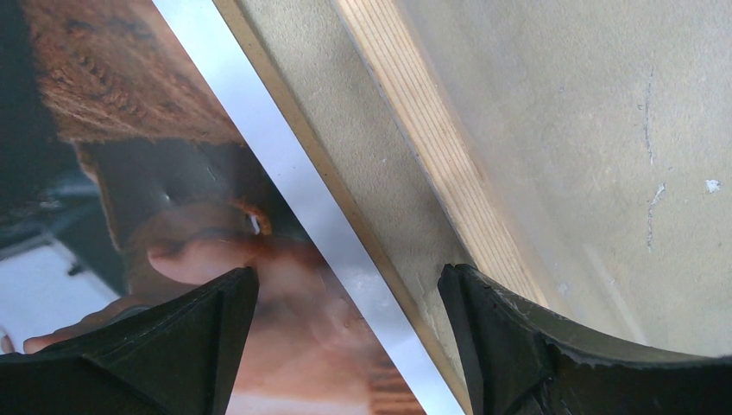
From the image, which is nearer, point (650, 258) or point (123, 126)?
point (123, 126)

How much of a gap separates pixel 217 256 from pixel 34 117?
0.252 ft

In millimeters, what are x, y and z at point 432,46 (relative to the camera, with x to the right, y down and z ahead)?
(21, -56, 127)

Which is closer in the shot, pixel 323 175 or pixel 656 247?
pixel 323 175

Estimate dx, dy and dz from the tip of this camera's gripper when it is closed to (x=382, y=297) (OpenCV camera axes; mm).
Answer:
(12, 11, 7)

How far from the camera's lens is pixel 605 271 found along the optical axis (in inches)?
6.30

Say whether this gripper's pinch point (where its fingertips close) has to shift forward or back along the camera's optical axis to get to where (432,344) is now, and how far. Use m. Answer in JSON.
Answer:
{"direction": "forward", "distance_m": 0.020}

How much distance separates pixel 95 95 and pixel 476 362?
0.155 m

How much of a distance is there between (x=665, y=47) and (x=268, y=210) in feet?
0.507

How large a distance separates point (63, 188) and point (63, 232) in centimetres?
1.8

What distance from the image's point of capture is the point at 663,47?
13.0 centimetres

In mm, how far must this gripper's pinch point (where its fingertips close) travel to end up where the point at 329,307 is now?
20

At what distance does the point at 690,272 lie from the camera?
16.2 centimetres

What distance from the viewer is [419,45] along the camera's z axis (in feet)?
0.414

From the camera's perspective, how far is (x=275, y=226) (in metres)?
0.143

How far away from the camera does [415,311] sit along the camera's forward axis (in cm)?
16.2

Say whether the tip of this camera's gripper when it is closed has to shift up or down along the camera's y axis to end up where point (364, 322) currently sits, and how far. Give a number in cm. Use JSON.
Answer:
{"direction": "down", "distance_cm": 2.3}

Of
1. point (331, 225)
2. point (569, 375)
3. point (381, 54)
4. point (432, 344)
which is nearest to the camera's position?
point (569, 375)

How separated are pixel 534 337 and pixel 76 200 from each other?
15.9cm

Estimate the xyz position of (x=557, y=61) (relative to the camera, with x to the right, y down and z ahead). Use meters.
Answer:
(0.066, -0.053, 0.130)

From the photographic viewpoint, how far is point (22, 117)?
4.93 inches

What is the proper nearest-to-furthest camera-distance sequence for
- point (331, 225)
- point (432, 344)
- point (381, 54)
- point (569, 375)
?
point (569, 375)
point (381, 54)
point (331, 225)
point (432, 344)

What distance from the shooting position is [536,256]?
0.156 meters

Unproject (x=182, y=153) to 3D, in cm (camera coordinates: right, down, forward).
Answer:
(-6.7, -2.1, 13.2)

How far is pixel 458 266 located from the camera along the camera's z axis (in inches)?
5.73

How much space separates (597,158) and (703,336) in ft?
0.364

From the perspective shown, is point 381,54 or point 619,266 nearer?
point 381,54
